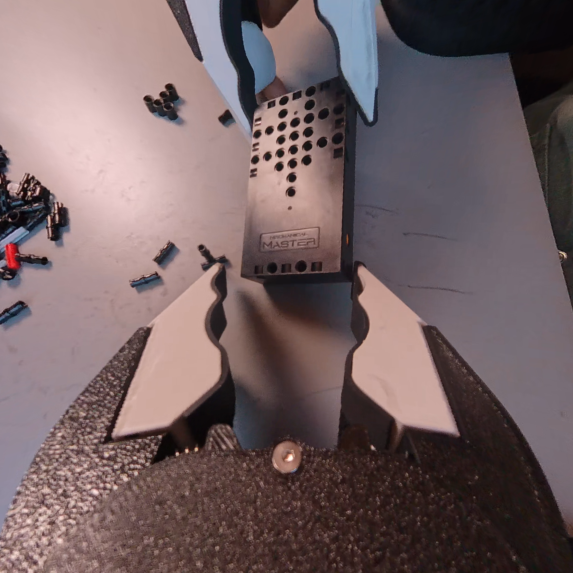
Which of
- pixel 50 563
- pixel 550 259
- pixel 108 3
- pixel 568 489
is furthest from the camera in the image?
pixel 108 3

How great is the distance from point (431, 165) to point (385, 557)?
22.0 centimetres

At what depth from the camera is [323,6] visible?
0.115 m

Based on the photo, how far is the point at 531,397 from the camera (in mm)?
145

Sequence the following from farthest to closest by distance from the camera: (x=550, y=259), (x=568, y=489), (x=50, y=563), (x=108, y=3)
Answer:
(x=108, y=3)
(x=550, y=259)
(x=568, y=489)
(x=50, y=563)

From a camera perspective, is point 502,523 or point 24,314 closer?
point 502,523

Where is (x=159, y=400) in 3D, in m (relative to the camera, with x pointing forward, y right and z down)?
(0.067, -0.033, 0.030)

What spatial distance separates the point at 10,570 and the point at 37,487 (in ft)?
0.040

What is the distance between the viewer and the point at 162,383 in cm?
7.1

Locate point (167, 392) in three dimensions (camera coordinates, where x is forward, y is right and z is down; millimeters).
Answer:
(69, -32, 28)

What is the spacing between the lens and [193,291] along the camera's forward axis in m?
0.111

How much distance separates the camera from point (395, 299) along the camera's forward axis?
0.105 meters

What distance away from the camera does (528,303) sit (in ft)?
0.529

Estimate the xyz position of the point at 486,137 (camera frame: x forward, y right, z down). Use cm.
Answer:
(19.7, 15.3, -11.4)

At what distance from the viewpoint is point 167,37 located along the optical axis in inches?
8.64

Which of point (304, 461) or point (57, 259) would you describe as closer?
point (304, 461)

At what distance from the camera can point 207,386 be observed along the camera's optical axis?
0.070 meters

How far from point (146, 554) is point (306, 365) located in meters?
0.115

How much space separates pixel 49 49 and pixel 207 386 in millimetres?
302

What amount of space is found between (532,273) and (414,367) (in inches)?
6.21

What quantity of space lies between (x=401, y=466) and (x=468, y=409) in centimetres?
2.7

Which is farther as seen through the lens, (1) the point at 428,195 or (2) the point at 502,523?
(1) the point at 428,195

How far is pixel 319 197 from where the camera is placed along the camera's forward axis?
12.9 centimetres
